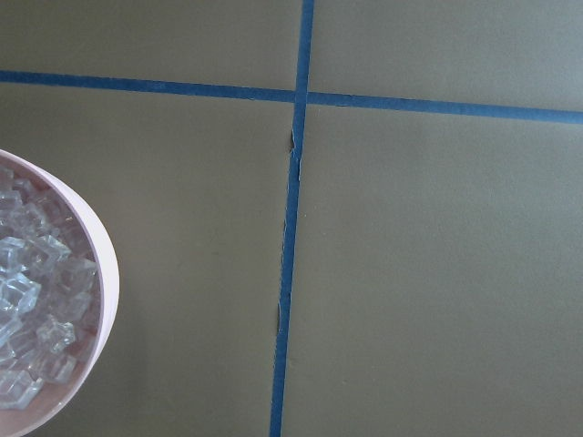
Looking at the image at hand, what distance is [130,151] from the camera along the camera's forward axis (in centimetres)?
36.3

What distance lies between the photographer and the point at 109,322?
0.301 m

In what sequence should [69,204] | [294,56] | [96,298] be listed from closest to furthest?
[69,204] → [96,298] → [294,56]

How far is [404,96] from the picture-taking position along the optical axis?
361 mm

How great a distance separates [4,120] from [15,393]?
22.4cm

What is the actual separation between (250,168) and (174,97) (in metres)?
0.089

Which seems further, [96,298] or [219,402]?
[219,402]

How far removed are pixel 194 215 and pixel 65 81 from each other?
0.159 meters

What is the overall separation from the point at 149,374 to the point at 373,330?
0.658 ft

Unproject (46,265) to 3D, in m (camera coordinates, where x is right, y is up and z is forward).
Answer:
(-0.179, -0.035, 0.307)

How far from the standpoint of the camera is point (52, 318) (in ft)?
1.015

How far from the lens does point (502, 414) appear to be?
14.63 inches

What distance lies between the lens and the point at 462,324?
1.210 feet

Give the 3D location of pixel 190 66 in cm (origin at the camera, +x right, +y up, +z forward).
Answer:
(-8.7, 12.9, 36.0)

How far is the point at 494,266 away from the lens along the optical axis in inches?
14.44

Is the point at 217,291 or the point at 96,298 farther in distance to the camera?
the point at 217,291

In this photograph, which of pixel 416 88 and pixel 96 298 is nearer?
pixel 96 298

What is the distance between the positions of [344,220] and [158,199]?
16.2cm

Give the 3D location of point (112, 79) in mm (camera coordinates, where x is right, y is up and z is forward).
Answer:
(-154, 118, 361)

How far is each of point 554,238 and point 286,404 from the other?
27.5 centimetres

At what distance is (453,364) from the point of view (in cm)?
37.0

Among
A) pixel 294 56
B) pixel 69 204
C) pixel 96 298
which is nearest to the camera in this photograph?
pixel 69 204

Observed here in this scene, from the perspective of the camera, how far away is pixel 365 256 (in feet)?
1.202
